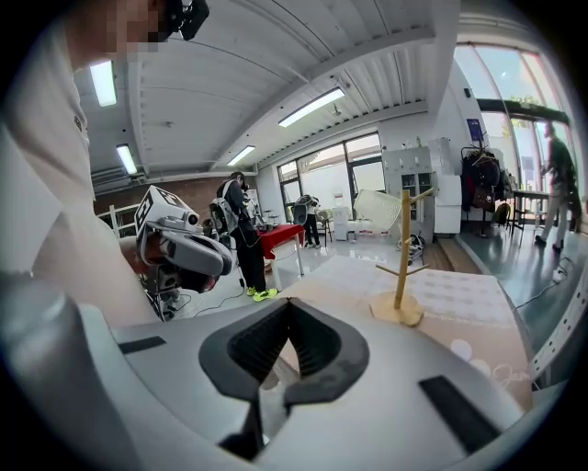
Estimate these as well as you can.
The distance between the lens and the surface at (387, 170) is 228.9 cm.
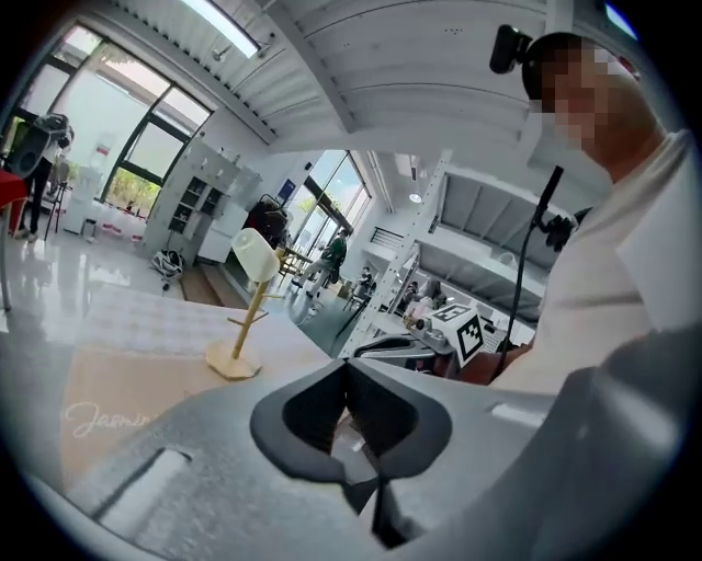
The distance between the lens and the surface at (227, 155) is 189.6 cm.
